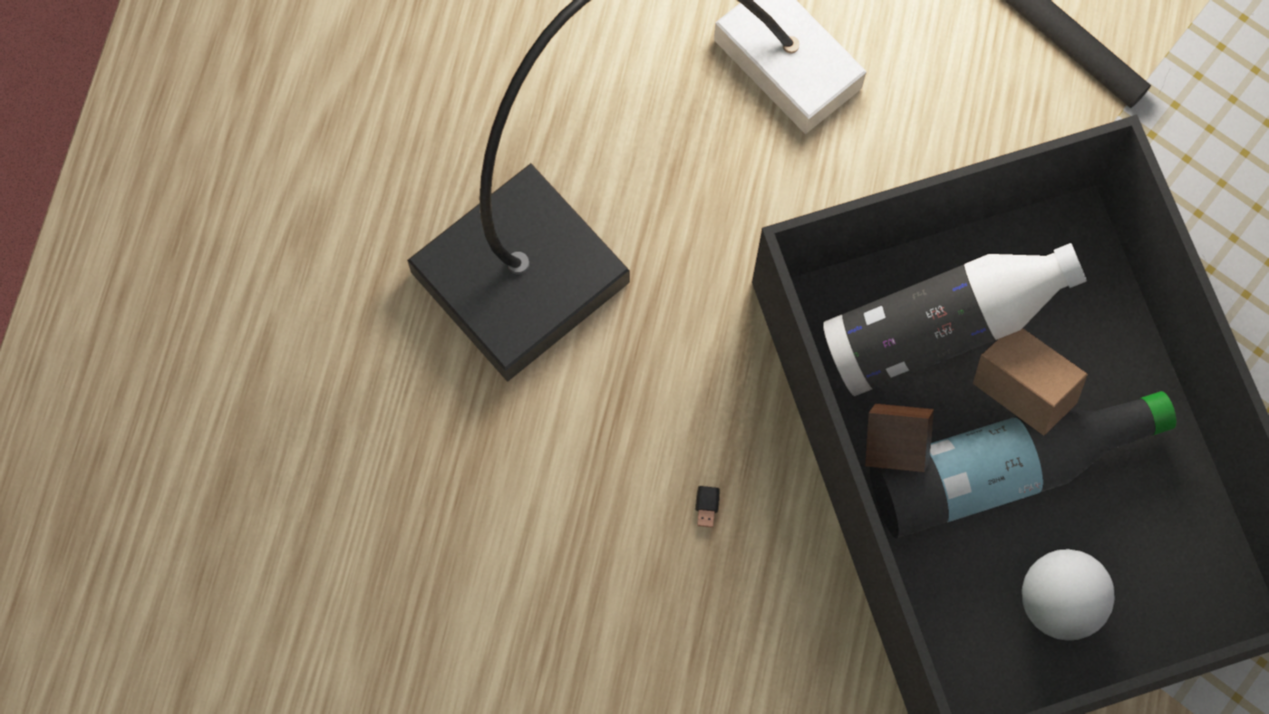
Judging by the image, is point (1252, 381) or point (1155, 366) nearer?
point (1252, 381)

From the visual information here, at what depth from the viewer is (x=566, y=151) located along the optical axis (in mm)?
1577

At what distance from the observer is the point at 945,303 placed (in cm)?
141.7

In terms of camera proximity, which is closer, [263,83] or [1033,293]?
[1033,293]

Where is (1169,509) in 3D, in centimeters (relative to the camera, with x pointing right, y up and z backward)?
(41.2, -11.8, -148.6)

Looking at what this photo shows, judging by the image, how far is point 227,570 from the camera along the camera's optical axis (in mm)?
1471

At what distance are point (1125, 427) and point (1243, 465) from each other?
3.54 inches

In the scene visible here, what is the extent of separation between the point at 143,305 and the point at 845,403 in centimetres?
56.1

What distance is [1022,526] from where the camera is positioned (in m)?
1.481

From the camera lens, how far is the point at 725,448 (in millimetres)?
1502

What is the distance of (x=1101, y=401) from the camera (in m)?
1.512

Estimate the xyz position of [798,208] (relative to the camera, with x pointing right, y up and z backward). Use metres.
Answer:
(0.132, 0.120, -1.563)

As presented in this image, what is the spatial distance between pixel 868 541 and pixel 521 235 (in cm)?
36.8

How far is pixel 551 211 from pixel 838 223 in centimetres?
23.1

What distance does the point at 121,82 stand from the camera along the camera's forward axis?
159.3 cm

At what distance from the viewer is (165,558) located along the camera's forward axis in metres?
1.473
